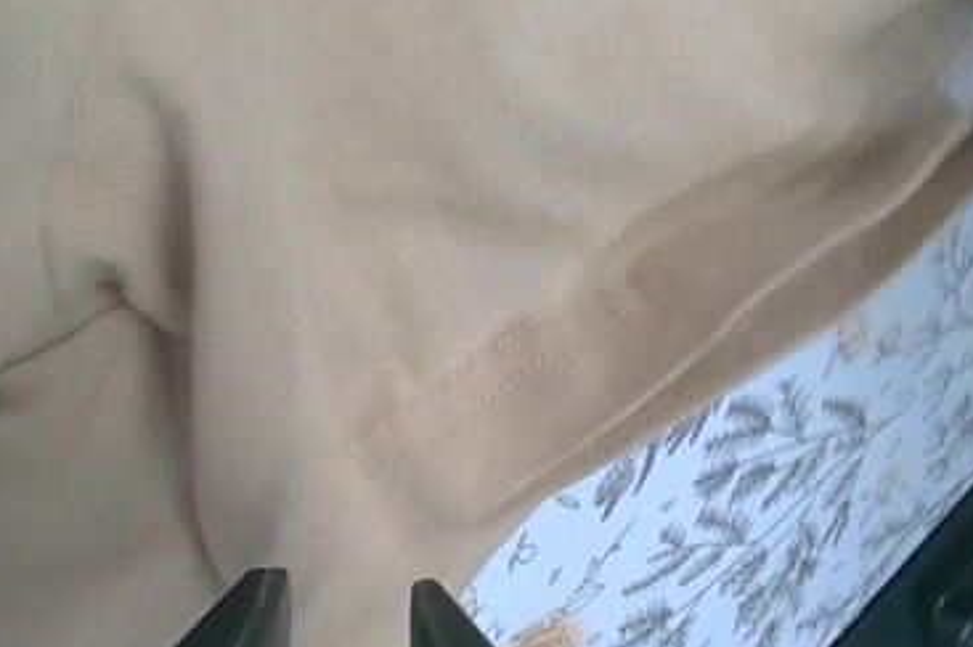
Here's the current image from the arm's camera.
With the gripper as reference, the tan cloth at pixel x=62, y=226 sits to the left.
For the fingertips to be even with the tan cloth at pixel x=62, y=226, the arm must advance 30 millimeters.
